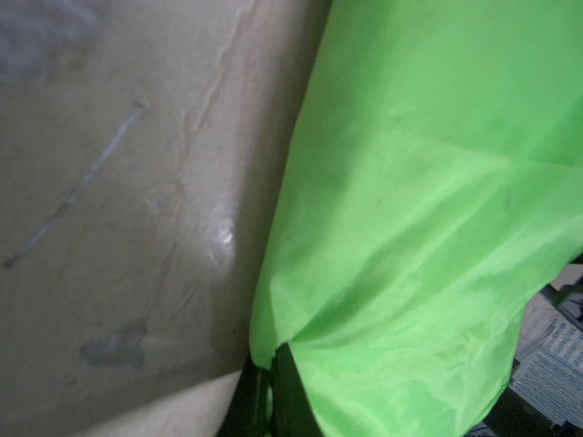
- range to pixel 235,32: 4.6 cm
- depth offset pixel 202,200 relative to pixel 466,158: -2.3 cm
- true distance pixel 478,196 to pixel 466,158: 1.9 cm
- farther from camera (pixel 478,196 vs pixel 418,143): Pixel 478,196
